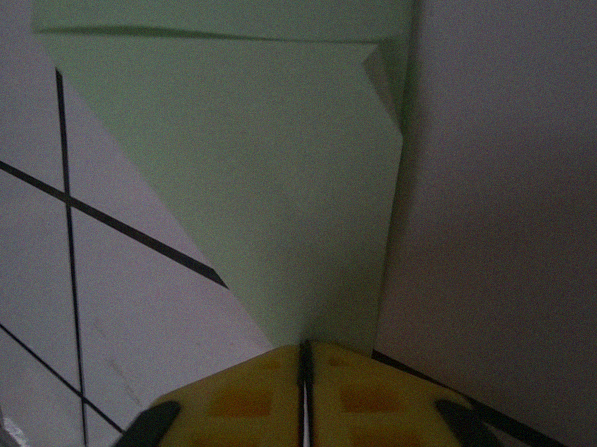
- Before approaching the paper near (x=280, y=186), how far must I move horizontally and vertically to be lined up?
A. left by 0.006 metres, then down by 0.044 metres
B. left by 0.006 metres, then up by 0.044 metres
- B.
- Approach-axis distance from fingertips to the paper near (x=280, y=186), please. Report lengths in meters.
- 0.009 metres
